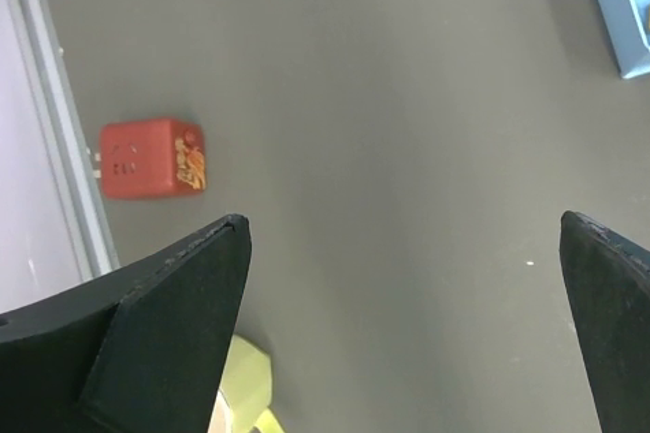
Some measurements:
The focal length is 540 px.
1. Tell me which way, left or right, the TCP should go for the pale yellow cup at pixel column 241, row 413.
Left, I think.
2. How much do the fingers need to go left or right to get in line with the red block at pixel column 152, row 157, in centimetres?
That's 18.1 centimetres to the left.
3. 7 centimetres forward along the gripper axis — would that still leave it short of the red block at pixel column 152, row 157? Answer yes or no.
yes
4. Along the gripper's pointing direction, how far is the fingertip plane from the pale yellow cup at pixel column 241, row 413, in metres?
Roughly 0.008 metres.
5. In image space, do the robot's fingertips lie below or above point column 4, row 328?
In the image, the robot's fingertips are above point column 4, row 328.
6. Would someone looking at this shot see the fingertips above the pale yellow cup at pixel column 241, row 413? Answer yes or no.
Yes.
